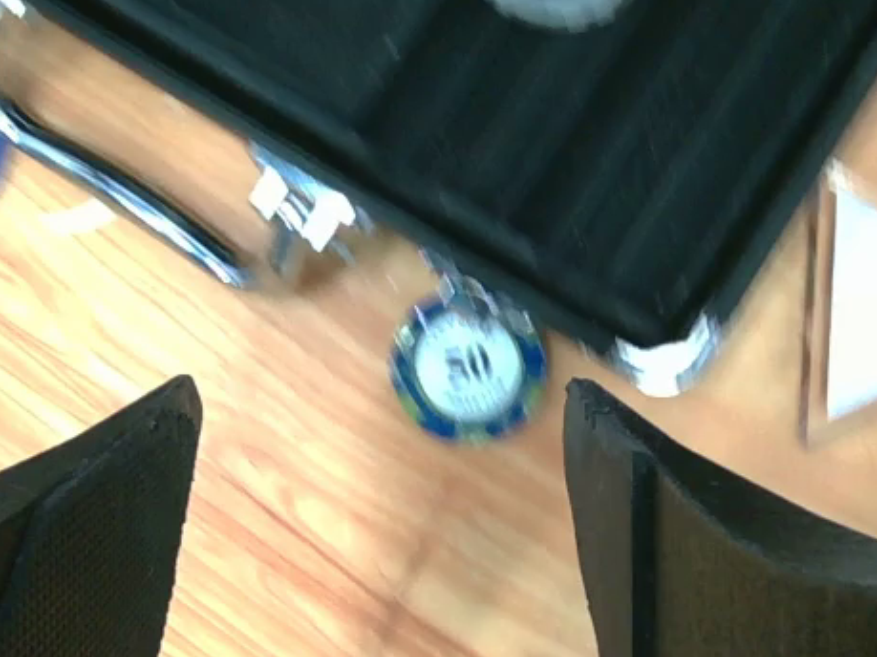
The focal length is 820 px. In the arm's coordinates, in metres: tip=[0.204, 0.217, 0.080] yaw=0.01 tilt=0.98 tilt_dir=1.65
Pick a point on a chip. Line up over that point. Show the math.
Chip: at (467, 356)
Where the gripper would land: (418, 395)
Offset right in the picture: about 0.013 m
Offset up in the picture: about 0.010 m
Picture right, in the arm's axes = (cos(yaw), sin(yaw)) = (cos(0.01), sin(0.01)) = (1.000, 0.010)
Picture up, in the arm's axes = (-sin(yaw), cos(yaw)) = (-0.010, 1.000)
Move = offset right * picture right + offset up * picture up = 0.013 * (1.000, 0.010) + 0.010 * (-0.010, 1.000) = (0.013, 0.010) m
Target = tip + move = (0.204, 0.217) + (0.013, 0.010) = (0.217, 0.227) m
Length of the move = sqrt(0.013^2 + 0.010^2) = 0.016 m
Lined up already (within 0.02 m)? 0.016 < 0.02, so yes
